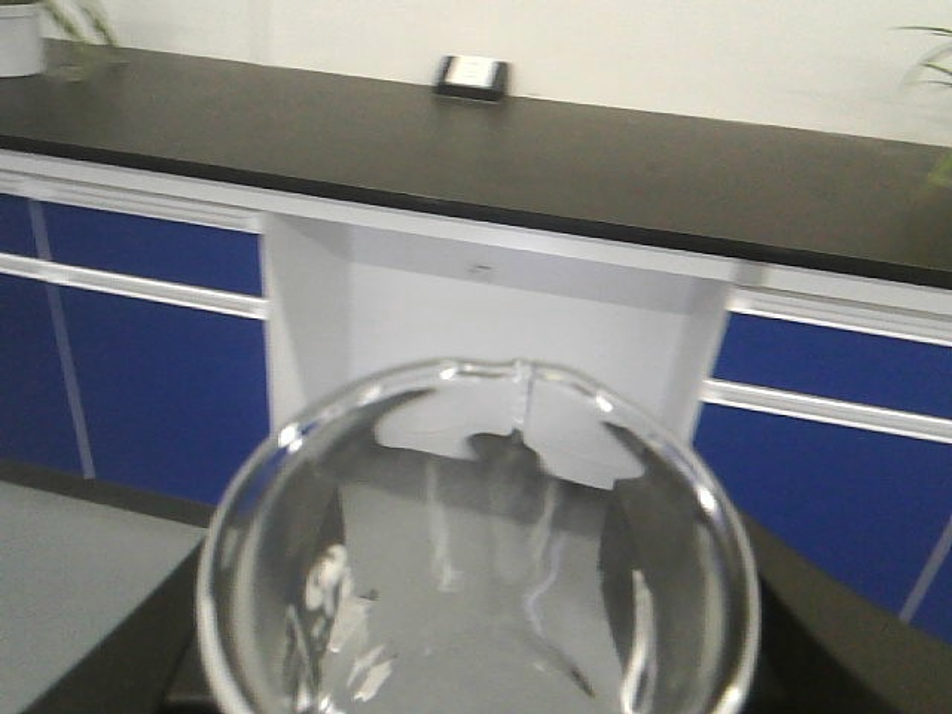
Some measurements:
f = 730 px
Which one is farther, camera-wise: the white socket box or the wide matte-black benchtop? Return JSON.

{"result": "white socket box"}

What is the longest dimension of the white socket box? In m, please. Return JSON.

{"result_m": 0.15}

